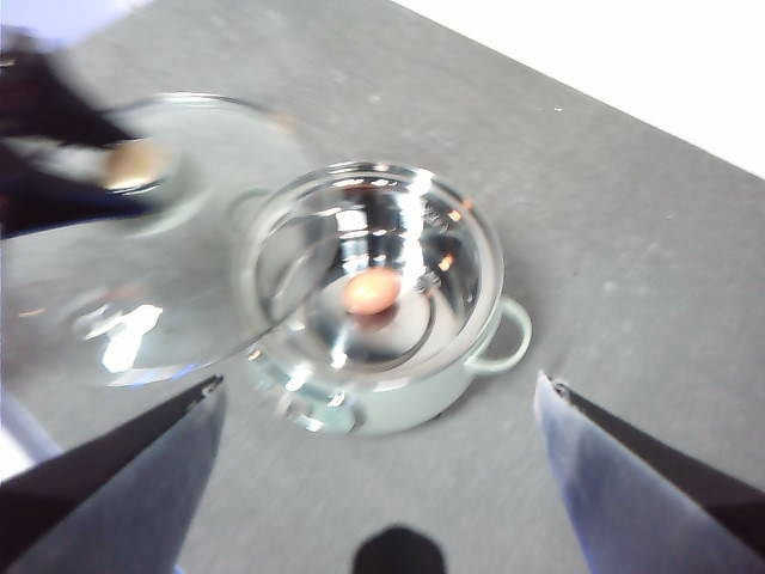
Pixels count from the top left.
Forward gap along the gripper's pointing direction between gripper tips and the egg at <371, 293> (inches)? Approximately 14.5 inches
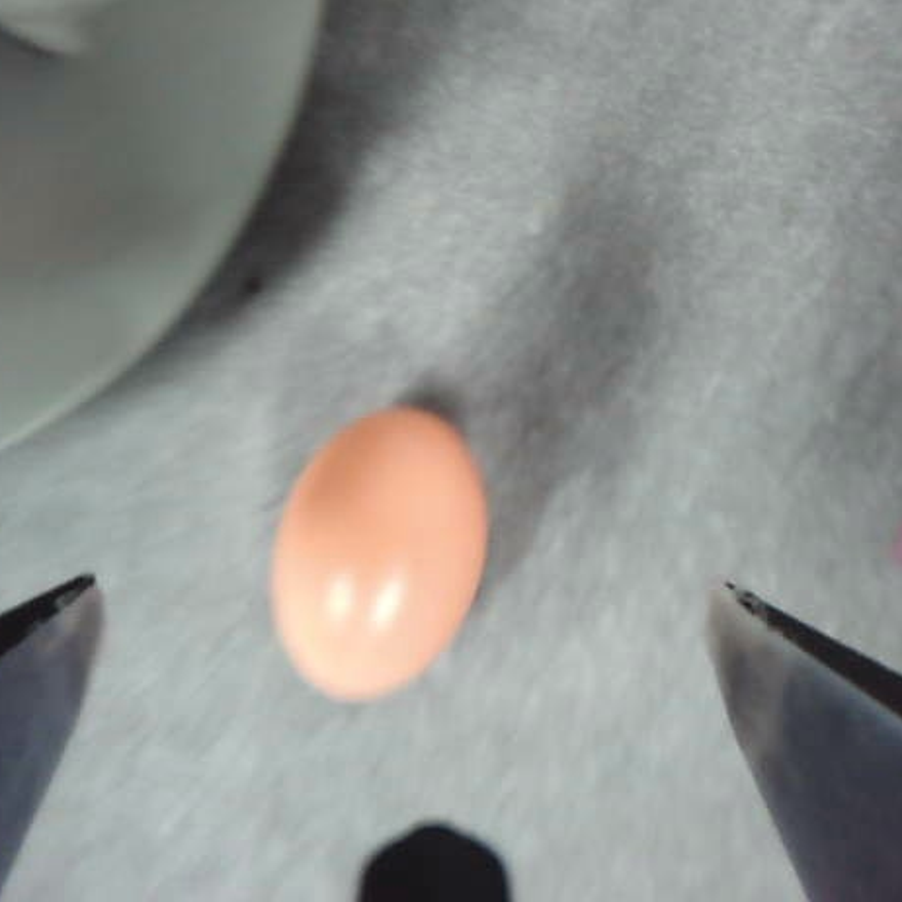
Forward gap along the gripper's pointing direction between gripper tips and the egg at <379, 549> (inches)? Approximately 1.3 inches
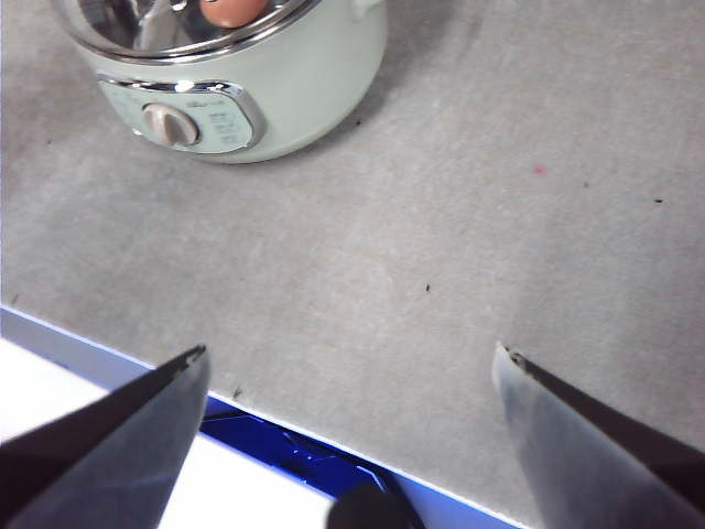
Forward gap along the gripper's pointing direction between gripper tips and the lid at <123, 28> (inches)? Approximately 13.0 inches
